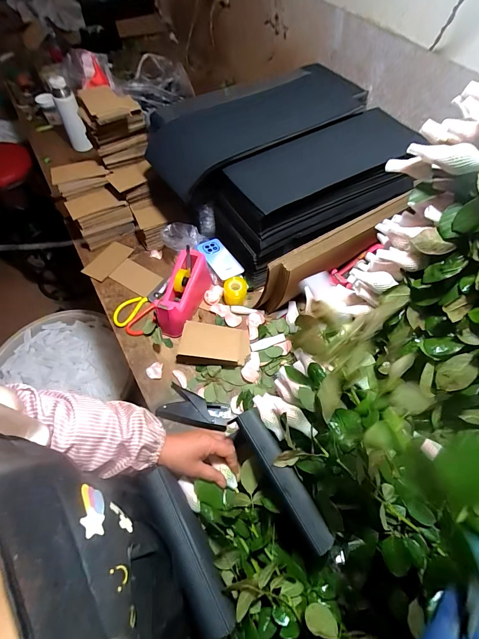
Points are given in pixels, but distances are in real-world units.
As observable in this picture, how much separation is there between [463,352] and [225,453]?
1.372ft

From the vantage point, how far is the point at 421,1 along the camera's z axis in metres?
0.736

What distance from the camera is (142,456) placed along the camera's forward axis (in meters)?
0.467

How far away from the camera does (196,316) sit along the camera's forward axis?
2.569ft

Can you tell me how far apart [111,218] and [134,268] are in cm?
14.8

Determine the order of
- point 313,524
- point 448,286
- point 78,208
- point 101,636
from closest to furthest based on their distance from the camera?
point 101,636, point 313,524, point 448,286, point 78,208

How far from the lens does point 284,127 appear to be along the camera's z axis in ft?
3.052

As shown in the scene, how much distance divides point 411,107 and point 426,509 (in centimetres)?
97.1

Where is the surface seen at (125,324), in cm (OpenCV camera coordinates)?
(-28.7, 1.2, 74.8)

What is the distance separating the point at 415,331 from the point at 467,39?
74.9 cm

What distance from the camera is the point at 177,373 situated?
2.266 ft

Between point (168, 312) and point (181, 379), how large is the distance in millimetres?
156

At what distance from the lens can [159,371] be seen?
694 mm

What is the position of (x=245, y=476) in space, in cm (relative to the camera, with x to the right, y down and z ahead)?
(1.0, 26.7, 50.7)

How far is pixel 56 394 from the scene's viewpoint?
1.472 feet

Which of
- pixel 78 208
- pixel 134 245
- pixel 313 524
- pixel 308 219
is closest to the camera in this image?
pixel 313 524

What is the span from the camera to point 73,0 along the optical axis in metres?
1.720

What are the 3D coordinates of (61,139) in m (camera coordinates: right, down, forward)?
(-0.744, -0.750, 1.240)

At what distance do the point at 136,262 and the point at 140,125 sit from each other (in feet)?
1.191

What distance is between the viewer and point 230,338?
724 mm

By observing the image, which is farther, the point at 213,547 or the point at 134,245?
the point at 134,245

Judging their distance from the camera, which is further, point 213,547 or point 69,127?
point 69,127

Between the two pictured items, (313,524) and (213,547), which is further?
(213,547)
